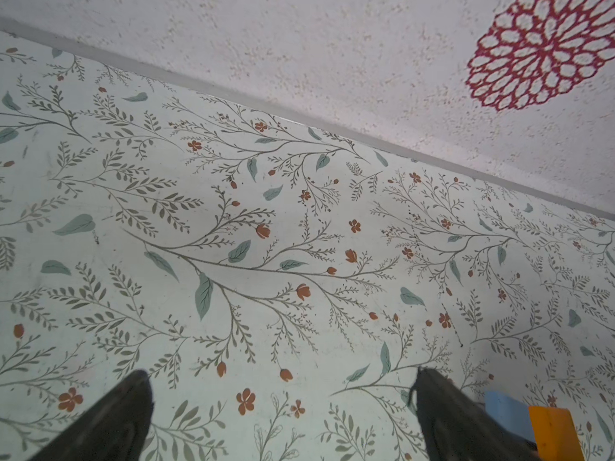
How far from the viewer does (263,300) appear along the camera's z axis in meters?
0.275

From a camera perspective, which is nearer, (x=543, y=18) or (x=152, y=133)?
(x=152, y=133)

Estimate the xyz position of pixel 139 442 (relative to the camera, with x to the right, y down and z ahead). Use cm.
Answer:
(-5.3, 6.2, 8.6)

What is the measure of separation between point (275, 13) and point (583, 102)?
44.8 cm

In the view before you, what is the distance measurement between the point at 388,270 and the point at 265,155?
20.0cm

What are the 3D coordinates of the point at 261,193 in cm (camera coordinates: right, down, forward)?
(-5.6, -4.1, 32.8)

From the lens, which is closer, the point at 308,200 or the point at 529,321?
the point at 308,200

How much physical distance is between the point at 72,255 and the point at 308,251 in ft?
0.727

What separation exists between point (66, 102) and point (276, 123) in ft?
0.800

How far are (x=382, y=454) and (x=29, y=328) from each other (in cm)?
30.4

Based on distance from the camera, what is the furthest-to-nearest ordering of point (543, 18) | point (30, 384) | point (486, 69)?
point (486, 69) > point (543, 18) > point (30, 384)

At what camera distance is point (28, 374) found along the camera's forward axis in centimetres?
19.1

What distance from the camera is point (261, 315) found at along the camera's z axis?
268 millimetres

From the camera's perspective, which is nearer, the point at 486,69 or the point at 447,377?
the point at 447,377

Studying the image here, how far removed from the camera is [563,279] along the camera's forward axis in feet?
1.458

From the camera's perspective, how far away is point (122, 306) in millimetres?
230

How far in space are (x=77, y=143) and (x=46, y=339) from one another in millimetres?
185

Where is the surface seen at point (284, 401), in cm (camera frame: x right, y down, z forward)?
(-2.1, 13.8, 24.4)

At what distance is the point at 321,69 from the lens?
390 millimetres

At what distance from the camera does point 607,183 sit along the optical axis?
56.2 cm

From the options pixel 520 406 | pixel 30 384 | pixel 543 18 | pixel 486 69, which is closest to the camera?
pixel 30 384

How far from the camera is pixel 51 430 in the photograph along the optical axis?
0.184 m

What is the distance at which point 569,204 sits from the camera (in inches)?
21.22
